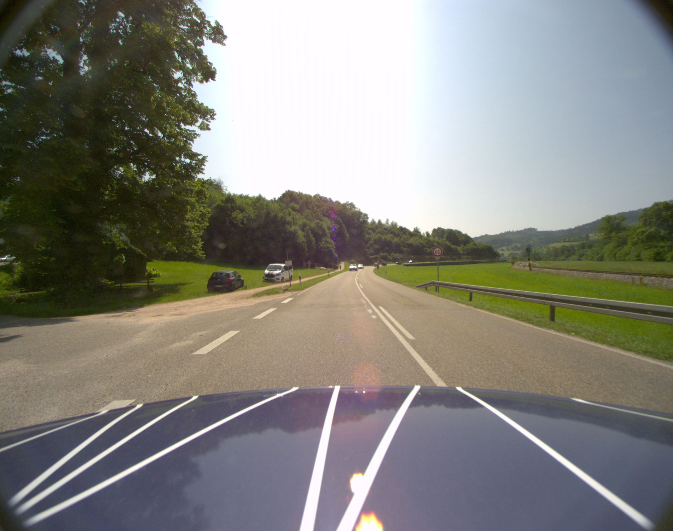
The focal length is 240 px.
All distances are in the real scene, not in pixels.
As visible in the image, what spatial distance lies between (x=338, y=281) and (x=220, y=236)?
139 ft

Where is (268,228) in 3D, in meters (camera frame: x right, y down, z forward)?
(-16.10, -9.31, 54.77)

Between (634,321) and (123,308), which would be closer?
(634,321)

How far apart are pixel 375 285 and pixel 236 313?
42.5ft

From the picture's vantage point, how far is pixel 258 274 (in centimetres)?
3200

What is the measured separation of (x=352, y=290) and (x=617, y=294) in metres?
15.3

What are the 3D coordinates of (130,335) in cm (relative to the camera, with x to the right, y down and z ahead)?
(-562, 182, 640)

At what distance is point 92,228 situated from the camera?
47.0 feet

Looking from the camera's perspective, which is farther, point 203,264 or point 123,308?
point 203,264

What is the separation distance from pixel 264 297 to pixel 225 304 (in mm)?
2268

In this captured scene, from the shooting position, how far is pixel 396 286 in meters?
18.6

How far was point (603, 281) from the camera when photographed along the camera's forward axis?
22.1 metres

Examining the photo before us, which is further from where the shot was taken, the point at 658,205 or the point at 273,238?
the point at 658,205

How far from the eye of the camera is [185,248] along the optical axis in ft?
57.5

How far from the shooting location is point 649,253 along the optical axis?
6446 centimetres

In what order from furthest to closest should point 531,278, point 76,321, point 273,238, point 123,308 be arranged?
1. point 273,238
2. point 531,278
3. point 123,308
4. point 76,321

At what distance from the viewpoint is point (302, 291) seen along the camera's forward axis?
654 inches

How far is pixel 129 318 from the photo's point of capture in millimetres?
8727

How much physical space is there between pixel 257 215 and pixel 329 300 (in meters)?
46.4

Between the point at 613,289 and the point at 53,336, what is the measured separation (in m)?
28.7

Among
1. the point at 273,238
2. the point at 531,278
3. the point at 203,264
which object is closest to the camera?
the point at 531,278

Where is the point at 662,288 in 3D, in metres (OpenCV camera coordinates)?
(22.48, 1.39, 16.37)

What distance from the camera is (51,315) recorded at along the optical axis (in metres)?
8.61
